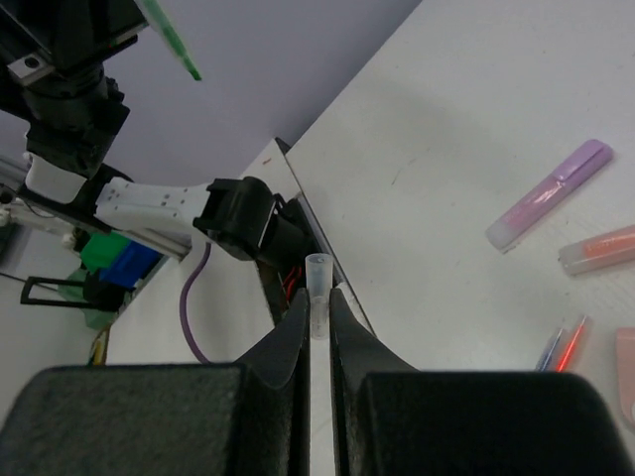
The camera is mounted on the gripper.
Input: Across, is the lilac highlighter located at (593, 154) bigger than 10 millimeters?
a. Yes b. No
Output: a. Yes
